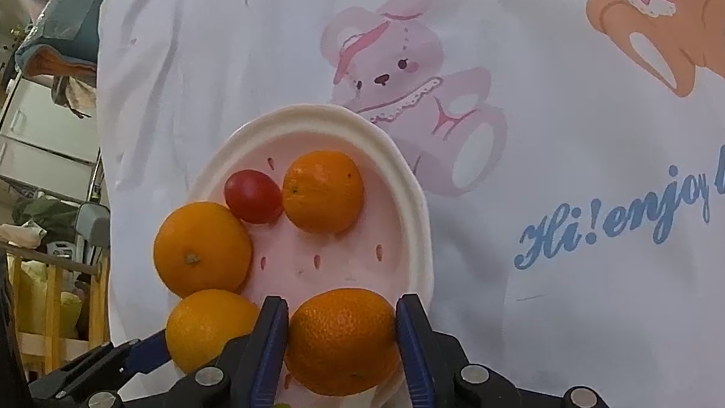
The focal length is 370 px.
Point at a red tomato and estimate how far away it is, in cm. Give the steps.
Location: (251, 193)
Opposite edges: (253, 170), (253, 223)
Span in pixels = 223 - 170 = 53 px
Actual span: about 3.3 cm
Depth = focal length * actual span / span in pixels = 370 * 3.3 / 53 = 23.0 cm
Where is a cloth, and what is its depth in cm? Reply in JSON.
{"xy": [625, 171], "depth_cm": 11.0}
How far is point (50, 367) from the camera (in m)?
1.130
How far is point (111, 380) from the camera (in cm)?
16.2
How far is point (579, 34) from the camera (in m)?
0.129
